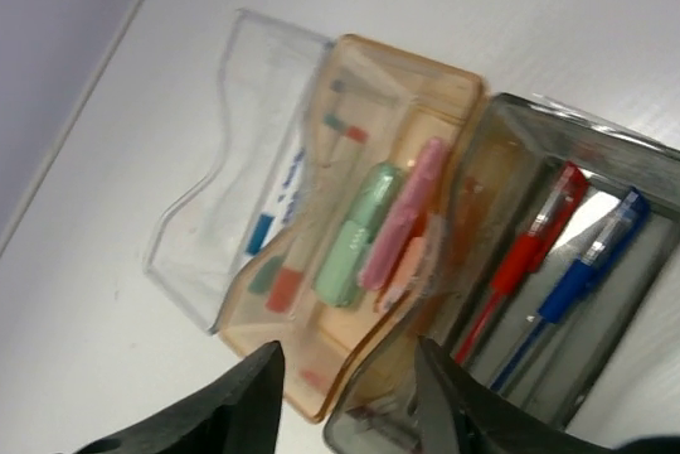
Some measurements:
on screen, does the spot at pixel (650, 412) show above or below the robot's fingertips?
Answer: Below
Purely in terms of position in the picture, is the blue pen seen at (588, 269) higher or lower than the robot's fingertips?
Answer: Higher
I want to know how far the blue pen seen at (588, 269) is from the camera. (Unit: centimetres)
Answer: 21.1 cm
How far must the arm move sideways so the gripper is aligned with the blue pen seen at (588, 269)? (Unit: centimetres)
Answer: 10.0 cm to the right
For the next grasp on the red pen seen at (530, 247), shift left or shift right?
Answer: Right
